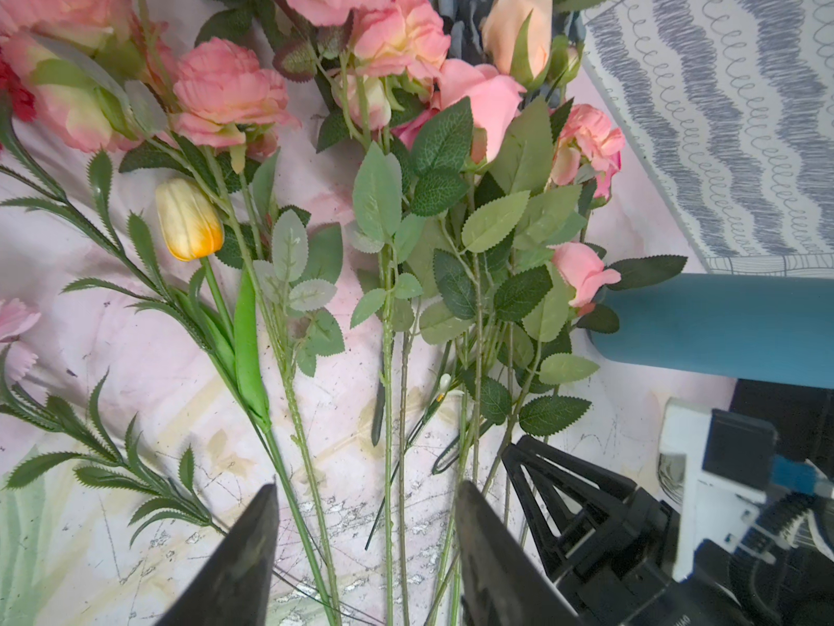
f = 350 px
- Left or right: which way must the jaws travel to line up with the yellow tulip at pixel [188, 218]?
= left
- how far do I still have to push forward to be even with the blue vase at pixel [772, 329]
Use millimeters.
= 176
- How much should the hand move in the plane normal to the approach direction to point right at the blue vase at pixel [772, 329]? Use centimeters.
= right by 32.1 and down by 5.3
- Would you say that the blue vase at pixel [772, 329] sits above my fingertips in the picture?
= yes
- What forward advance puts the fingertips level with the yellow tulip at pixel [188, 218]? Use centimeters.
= 13.3
